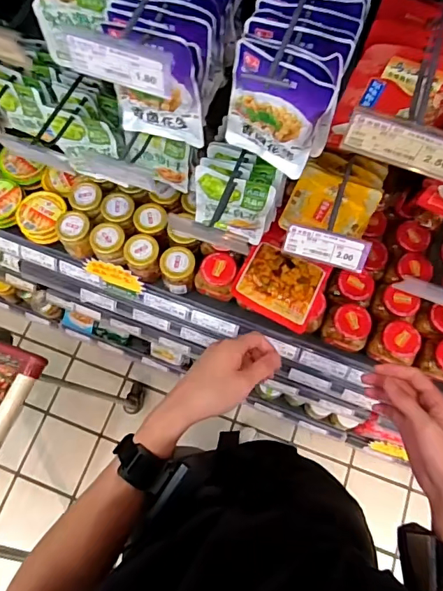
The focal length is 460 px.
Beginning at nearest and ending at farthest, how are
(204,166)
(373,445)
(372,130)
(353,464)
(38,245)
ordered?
(372,130) → (204,166) → (38,245) → (373,445) → (353,464)

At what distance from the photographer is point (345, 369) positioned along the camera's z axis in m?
0.89

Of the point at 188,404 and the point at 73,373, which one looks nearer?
the point at 188,404

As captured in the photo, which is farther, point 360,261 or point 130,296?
point 130,296

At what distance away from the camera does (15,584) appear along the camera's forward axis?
429 mm

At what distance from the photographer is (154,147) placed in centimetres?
68.8

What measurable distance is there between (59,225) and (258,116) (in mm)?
507

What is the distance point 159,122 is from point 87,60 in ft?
0.44

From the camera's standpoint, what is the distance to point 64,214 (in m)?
0.87

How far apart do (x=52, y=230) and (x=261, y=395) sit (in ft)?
2.58

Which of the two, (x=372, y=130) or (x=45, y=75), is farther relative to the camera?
(x=45, y=75)

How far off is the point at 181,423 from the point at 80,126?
1.516ft

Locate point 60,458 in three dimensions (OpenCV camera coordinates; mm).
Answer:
(-537, 541, 1548)

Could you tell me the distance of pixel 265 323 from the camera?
2.923 ft

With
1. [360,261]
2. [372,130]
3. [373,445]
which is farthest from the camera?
[373,445]

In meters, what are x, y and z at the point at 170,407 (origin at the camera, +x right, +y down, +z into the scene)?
(-0.054, 0.116, 0.484)

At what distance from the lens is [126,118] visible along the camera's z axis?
541mm

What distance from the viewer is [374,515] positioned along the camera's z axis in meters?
1.52

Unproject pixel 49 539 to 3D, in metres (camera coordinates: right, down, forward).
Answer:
(-0.164, 0.232, 0.445)

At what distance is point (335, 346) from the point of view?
0.85 metres

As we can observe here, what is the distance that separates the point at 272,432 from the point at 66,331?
780mm

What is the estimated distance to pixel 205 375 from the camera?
507 millimetres

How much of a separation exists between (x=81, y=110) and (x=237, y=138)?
26.2cm
